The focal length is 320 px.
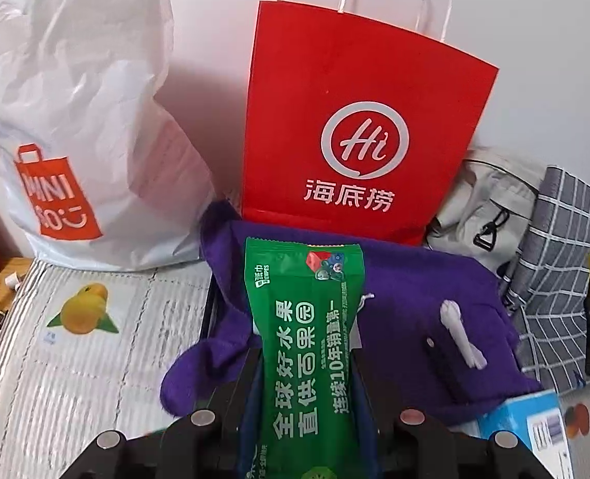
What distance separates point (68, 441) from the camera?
18.2cm

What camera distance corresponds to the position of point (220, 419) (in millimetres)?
73

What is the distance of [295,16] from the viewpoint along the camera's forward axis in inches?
8.29

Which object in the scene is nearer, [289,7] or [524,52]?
[289,7]

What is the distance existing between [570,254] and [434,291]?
21.5 cm

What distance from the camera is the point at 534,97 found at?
0.345 m

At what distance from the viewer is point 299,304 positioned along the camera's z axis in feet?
0.403

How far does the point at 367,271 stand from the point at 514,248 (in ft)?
0.703

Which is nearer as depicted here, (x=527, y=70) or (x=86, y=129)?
(x=86, y=129)

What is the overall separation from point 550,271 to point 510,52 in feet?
0.999

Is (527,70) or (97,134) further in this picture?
(527,70)

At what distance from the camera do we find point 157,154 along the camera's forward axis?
0.241 metres

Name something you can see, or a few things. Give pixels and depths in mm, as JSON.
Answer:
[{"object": "grey backpack", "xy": [487, 208], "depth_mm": 360}, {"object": "white plastic bag", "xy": [84, 115], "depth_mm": 175}, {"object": "red paper bag", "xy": [363, 125], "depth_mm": 277}, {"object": "blue box", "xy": [539, 430], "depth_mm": 192}, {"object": "fruit-print bedcover", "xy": [68, 373], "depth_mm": 227}, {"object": "green tissue packet", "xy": [309, 363], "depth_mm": 106}]

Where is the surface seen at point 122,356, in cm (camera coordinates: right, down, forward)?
(-16.4, 10.6, 25.3)

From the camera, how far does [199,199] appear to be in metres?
0.320

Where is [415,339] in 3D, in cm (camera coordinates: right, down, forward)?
(13.1, 10.7, 31.6)

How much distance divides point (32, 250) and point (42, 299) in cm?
7.7

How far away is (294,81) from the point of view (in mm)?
251
